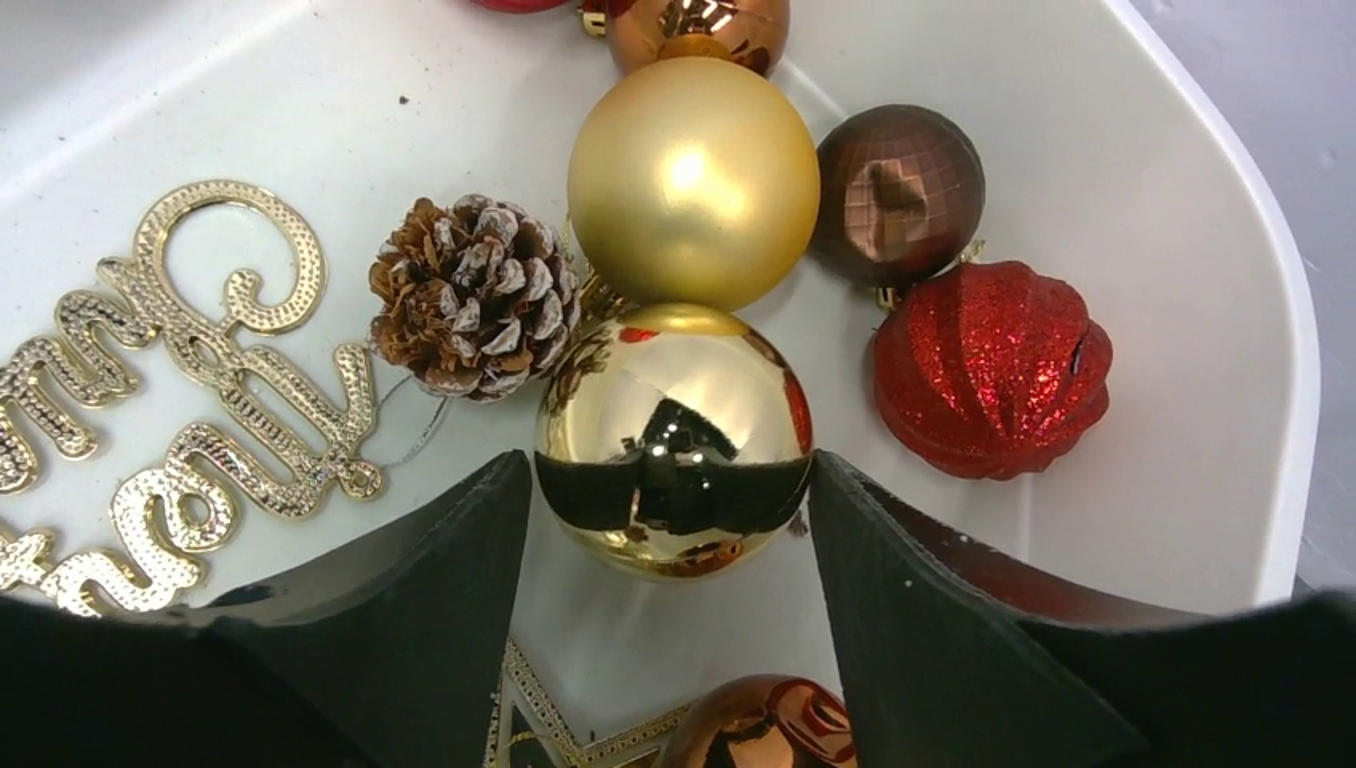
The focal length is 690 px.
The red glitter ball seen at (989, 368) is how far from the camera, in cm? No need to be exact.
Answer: 15 cm, roughly.
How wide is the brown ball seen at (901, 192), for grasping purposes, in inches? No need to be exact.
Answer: Around 2 in across.
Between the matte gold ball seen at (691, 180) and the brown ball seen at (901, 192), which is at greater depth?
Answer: It would be the brown ball.
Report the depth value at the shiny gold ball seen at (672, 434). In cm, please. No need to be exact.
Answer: Approximately 12 cm.
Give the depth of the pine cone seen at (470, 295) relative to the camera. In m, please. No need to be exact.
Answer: The pine cone seen at (470, 295) sits about 0.13 m away.
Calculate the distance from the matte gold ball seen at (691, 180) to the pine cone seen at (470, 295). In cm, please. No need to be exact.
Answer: Roughly 5 cm in a straight line.
